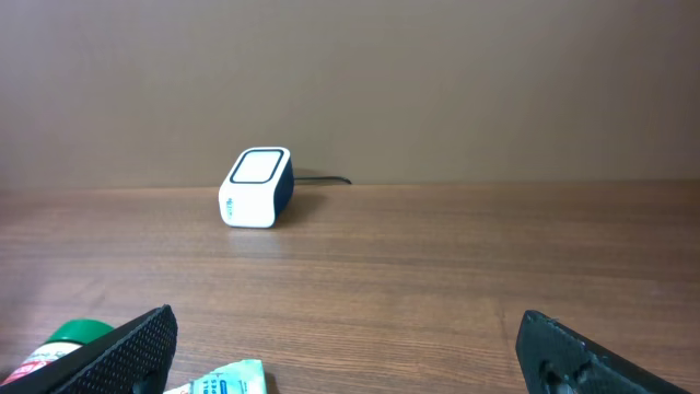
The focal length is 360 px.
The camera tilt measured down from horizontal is 25 degrees.
